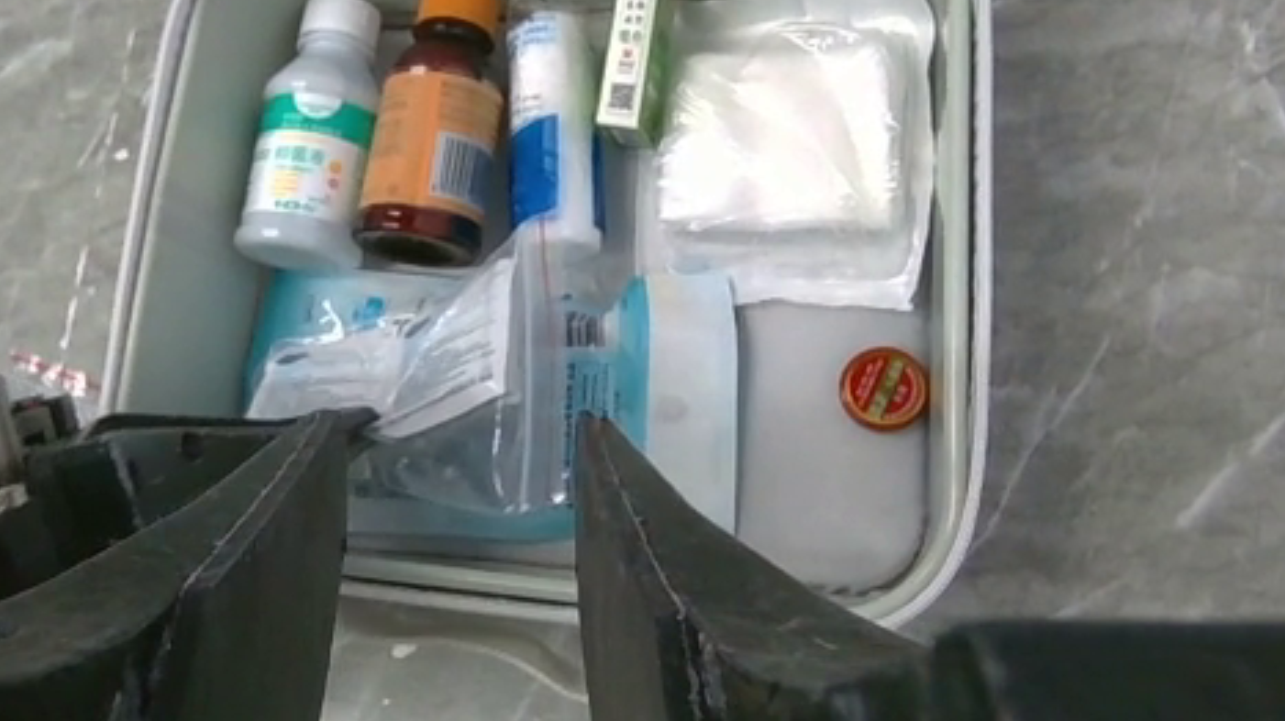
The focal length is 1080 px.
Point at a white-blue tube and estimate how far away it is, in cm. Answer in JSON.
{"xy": [551, 127], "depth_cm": 36.0}
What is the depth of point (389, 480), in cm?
35.8
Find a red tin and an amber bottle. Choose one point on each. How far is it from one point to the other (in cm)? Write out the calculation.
Red tin: pixel (884, 381), depth ≈ 32.8 cm
Amber bottle: pixel (430, 144), depth ≈ 36.2 cm
Difference in the image plane ≈ 16.0 cm
Depth difference = 36.2 - 32.8 = 3.4 cm
Distance = sqrt(difference in the image plane^2 + depth difference^2) = sqrt(16.0^2 + 3.4^2) = 16.4 cm
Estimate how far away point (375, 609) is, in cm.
38.0
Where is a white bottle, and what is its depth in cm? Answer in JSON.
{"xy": [304, 144], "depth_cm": 37.7}
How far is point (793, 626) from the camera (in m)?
0.076
